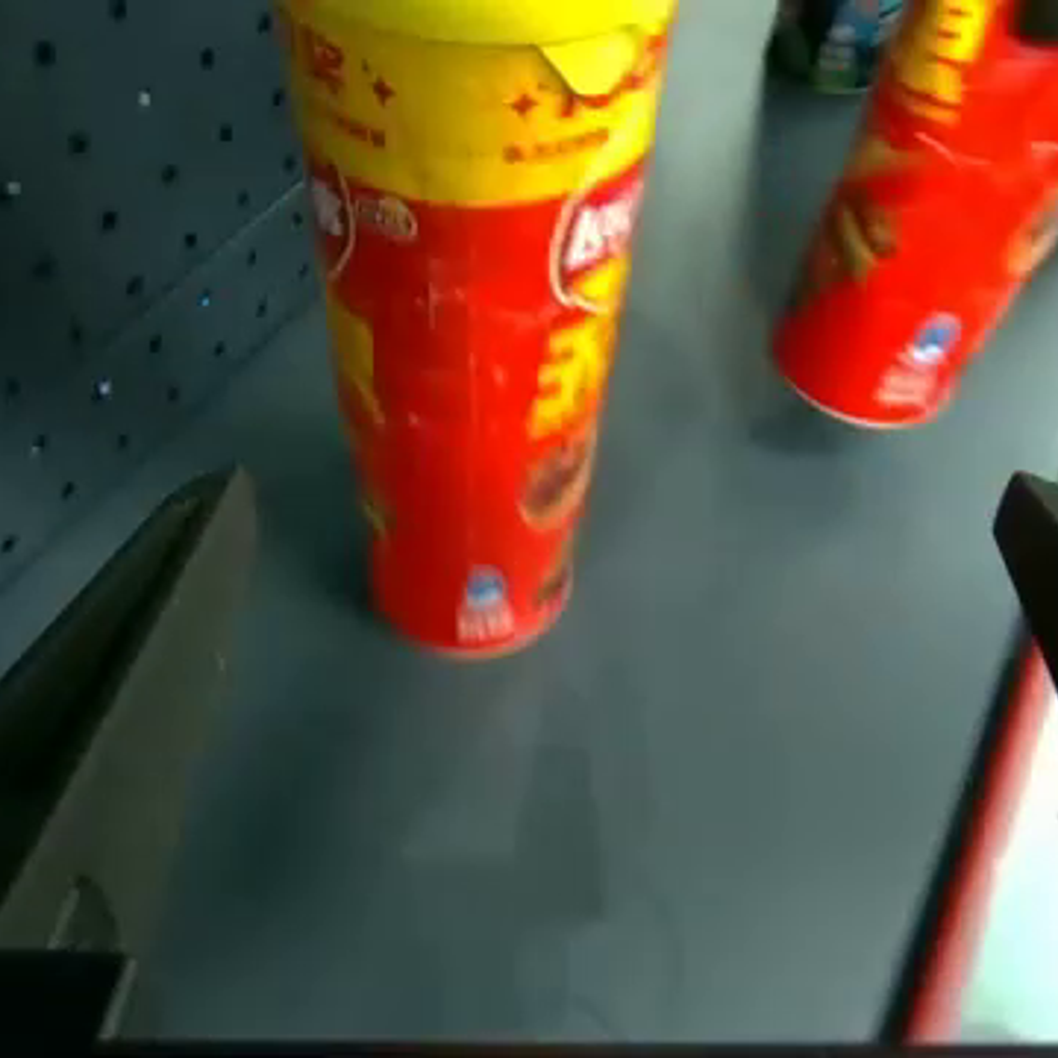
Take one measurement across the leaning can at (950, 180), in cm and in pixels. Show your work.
Physical size ≈ 6.5 cm
Opposite edges: (867, 119), (1047, 252)
Size in pixels = √((1047 − 867)² + (252 − 119)²) = 224 px
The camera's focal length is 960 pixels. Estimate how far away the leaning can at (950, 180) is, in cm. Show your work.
Depth = focal length × physical size ÷ size in pixels = 960 × 6.5 ÷ 224 = 27.9 cm
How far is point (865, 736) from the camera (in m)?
0.284
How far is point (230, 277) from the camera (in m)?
0.329
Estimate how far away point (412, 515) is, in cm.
24.4
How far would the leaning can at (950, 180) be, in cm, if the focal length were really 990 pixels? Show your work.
Depth = focal length × physical size ÷ size in pixels = 990 × 6.5 ÷ 224 = 28.7 cm
